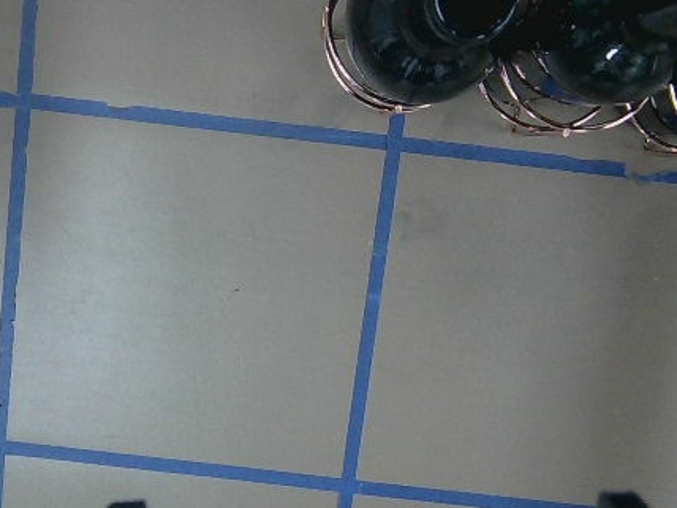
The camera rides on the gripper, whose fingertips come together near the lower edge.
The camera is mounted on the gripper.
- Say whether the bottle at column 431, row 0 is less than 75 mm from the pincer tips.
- nope
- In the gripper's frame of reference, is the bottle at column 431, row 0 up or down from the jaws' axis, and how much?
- up: 124 mm
